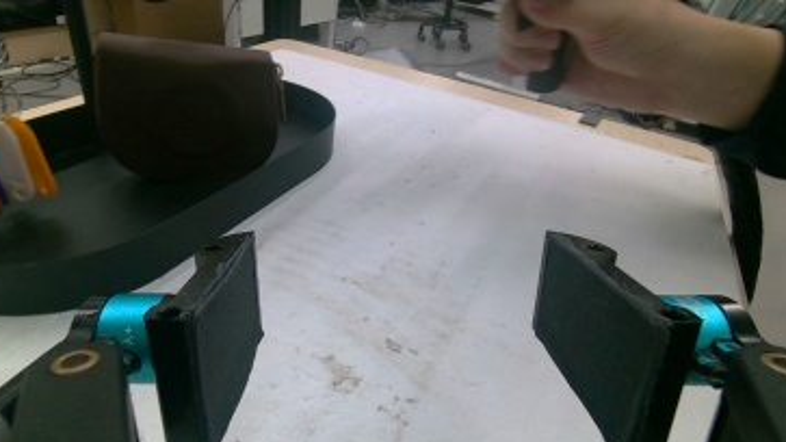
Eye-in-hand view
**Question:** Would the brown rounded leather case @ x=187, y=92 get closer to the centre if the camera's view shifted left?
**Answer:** yes

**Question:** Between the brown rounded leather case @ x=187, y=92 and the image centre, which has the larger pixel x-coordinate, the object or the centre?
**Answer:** the centre

